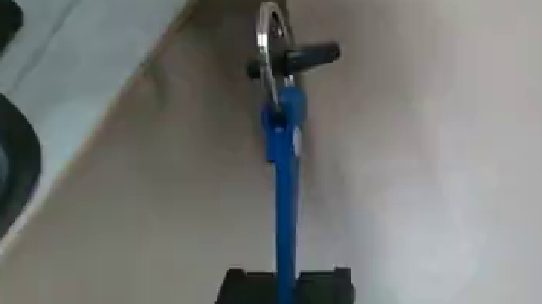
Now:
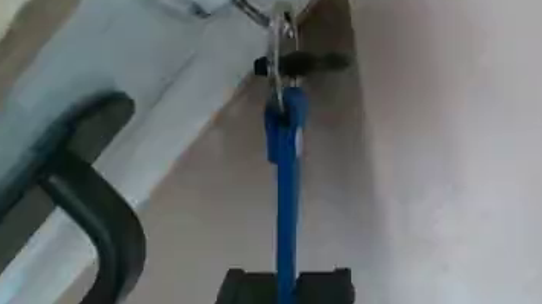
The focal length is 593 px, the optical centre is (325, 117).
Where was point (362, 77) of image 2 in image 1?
[290, 20]
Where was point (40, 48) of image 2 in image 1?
out of view
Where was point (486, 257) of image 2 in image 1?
[425, 193]
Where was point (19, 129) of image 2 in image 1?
out of view
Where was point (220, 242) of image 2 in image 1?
[159, 198]
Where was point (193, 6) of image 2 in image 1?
out of view
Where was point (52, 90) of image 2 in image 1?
out of view
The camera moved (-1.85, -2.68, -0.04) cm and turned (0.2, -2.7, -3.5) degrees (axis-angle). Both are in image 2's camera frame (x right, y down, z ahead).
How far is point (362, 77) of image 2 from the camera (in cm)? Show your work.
Same point in image 1: (290, 20)
Lens distortion: small
Without the rotation = (290, 20) rotated by (-0.2, 2.7, 3.5) degrees = (324, 21)
Shift in y = 21 - 77 = -56 px
Pixels from centre = 21 - 117 = -96 px
Depth = (focal length * move down - pixels from centre * move ahead) / shift = (593 * (-2.68) - (-96) * (-0.04)) / (-56) = (-1589.24 - 3.84) / (-56) = -1593.08 / (-56) = 28.4 cm
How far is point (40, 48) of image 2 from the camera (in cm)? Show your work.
Same point in image 1: out of view, so can't triangulate
Depth ~ 9.9 cm
